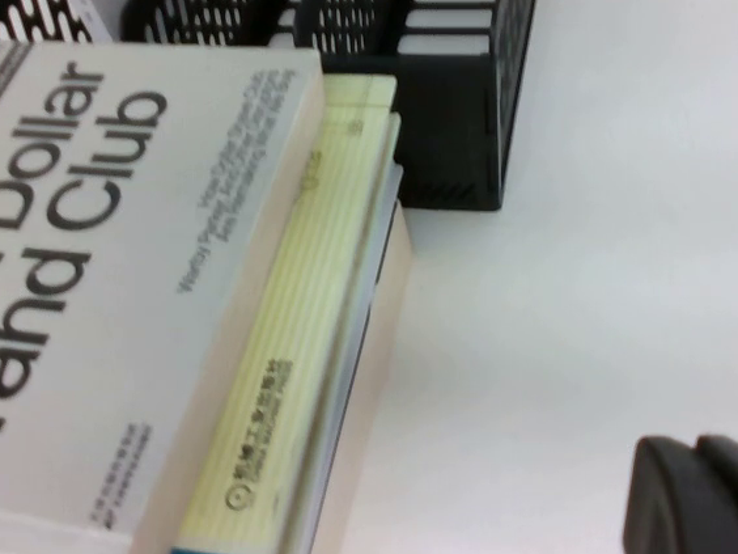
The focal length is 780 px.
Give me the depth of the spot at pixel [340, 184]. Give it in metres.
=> 0.256 metres
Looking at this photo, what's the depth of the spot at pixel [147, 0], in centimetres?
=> 37.1 centimetres
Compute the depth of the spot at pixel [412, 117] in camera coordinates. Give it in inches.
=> 13.4 inches
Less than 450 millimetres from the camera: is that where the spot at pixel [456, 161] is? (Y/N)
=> Y
